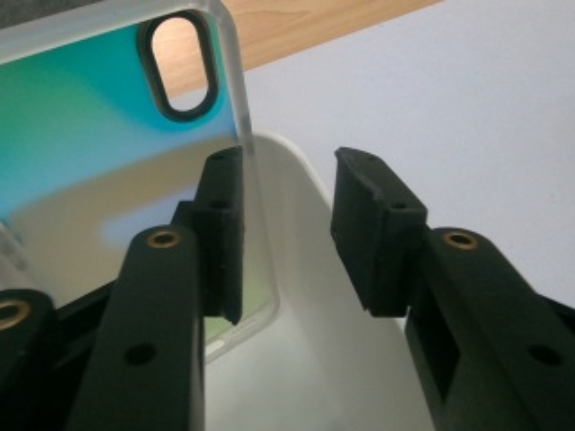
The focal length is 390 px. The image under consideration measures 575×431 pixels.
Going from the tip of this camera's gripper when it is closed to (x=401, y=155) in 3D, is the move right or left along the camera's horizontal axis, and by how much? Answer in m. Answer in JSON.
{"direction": "right", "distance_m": 0.071}

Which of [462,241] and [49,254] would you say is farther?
[49,254]

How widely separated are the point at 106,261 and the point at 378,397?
114 mm

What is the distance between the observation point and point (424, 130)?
254mm

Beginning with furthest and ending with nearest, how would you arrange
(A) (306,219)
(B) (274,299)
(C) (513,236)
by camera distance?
(C) (513,236) > (B) (274,299) > (A) (306,219)

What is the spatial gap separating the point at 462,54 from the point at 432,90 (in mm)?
46

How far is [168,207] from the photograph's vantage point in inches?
4.55

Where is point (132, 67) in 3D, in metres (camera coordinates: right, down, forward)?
(-0.037, -0.036, 0.091)

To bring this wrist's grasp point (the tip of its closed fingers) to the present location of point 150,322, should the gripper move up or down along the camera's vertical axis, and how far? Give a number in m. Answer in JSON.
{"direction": "down", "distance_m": 0.021}

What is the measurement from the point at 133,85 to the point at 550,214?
0.24 m

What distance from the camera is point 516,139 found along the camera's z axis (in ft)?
0.85

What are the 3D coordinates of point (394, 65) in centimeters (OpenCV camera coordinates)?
(7.4, -10.4, 27.6)

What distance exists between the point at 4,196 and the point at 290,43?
0.809 feet

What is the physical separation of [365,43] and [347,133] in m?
0.08

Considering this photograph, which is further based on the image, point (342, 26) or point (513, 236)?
point (342, 26)

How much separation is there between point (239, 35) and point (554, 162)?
0.762 ft

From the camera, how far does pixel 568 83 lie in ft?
0.94

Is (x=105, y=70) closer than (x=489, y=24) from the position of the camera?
Yes

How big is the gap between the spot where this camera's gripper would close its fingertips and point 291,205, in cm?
3.3

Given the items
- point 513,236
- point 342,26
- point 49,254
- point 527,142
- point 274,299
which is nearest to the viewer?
point 49,254

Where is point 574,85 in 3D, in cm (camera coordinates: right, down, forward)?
(20.3, -9.3, 28.7)

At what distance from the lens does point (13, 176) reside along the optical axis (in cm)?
9.3

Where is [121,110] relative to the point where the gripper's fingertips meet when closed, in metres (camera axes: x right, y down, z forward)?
(-0.041, -0.022, -0.011)

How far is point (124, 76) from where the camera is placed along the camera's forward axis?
0.301ft

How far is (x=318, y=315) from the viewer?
17.3 cm

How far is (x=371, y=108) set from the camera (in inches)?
10.10

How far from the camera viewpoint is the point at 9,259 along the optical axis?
0.11 metres
